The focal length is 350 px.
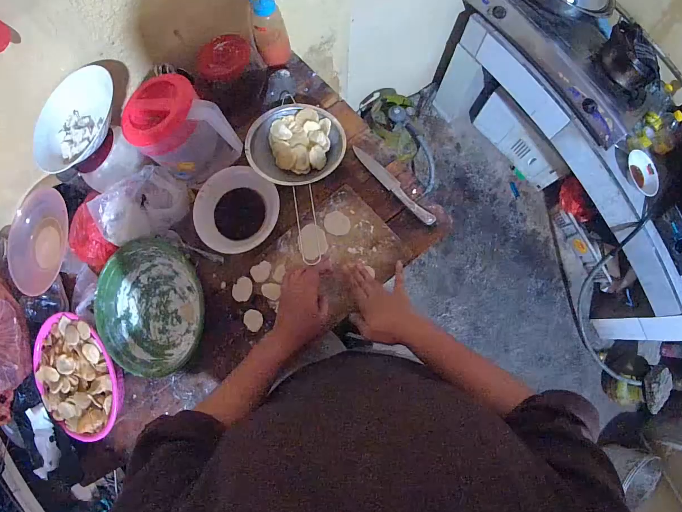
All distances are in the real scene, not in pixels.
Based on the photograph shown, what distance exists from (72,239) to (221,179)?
338mm

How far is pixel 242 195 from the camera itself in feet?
1.974

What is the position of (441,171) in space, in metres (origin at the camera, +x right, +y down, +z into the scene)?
(0.456, -0.376, 1.491)

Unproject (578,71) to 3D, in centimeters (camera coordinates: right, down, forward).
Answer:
(75.7, -56.7, 79.1)

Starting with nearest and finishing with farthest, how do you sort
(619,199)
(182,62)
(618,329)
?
(182,62), (619,199), (618,329)

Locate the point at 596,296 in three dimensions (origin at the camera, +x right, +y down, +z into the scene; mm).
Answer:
(1209, 220, 1317)

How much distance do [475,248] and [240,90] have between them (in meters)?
1.179

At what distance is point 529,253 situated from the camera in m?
1.430

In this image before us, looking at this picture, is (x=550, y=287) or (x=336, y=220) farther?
(x=550, y=287)

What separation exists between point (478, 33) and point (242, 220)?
3.470ft

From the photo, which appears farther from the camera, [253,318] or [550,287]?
[550,287]

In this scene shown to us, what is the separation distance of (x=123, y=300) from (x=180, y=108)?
1.315ft

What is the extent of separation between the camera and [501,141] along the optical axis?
144.9 cm

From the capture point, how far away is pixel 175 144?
1.581ft

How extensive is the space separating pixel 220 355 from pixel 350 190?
0.386 meters

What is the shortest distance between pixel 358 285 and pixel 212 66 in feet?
1.606

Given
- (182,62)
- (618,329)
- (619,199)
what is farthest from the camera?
(618,329)

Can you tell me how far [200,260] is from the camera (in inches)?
24.14

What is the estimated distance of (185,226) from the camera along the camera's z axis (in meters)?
0.621

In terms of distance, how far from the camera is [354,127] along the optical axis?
0.666m

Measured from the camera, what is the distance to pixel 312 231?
610 mm

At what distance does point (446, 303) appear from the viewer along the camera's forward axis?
140.5cm

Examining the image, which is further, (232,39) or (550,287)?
(550,287)
